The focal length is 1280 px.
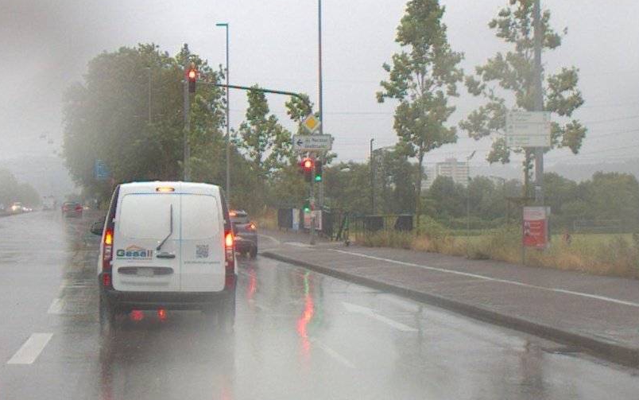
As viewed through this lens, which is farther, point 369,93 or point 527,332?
point 369,93

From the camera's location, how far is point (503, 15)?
1343 inches

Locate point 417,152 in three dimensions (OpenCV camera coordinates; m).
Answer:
(3.40, -1.57, 44.82)

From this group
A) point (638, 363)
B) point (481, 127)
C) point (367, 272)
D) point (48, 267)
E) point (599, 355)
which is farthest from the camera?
point (481, 127)

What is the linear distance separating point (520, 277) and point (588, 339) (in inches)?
376

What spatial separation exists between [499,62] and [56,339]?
810 inches

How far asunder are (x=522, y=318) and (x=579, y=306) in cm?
138

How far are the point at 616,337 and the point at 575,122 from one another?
20439 millimetres

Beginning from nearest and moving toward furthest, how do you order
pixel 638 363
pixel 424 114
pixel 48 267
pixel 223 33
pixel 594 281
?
1. pixel 638 363
2. pixel 48 267
3. pixel 594 281
4. pixel 424 114
5. pixel 223 33

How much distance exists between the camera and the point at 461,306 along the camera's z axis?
19.5 m

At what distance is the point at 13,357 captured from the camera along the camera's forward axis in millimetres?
12603

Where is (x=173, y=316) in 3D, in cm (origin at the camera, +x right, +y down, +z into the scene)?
(-178, 135, 1559)

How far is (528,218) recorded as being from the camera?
1146 inches

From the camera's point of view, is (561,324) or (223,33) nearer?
(561,324)

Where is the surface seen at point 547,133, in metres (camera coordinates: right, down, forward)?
(5.07, -1.40, 29.06)

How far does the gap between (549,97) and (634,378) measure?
74.7 ft

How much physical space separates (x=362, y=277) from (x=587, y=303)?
917 cm

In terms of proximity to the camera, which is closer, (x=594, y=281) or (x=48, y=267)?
(x=48, y=267)

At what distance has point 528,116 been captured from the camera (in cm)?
2904

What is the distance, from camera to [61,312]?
606 inches

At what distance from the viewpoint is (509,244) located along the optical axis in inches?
1228

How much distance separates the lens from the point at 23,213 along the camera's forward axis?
1535 centimetres

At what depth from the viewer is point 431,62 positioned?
148 feet
